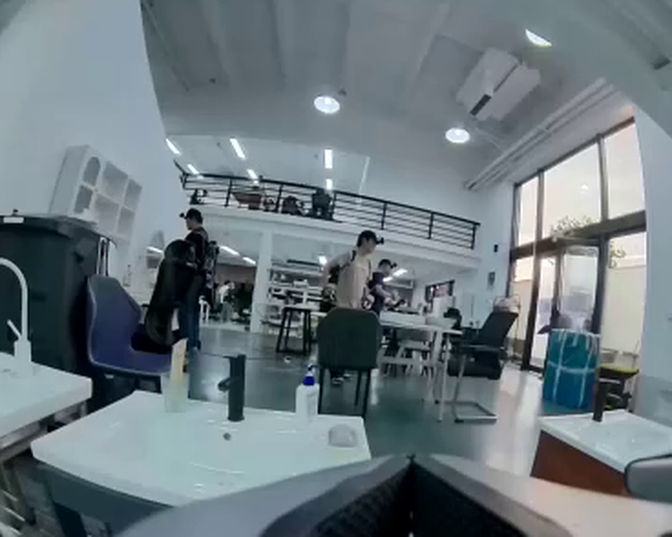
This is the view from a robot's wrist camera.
Give the depth of the soap bar at pixel (x=346, y=435) relative to the camera.

0.57 meters.

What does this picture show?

It shows a bright, high-ceilinged workspace with white sinks in front, chairs and tables behind them, several people standing, and an upper level with a black railing.

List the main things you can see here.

Sinks, black faucet, pump bottle, chairs, tables, people, railing, ceiling lights, large windows

camera to point (x=501, y=276) distance pls

5.15 meters.

What is the distance between the camera and point (x=294, y=141)?

6.37 meters.

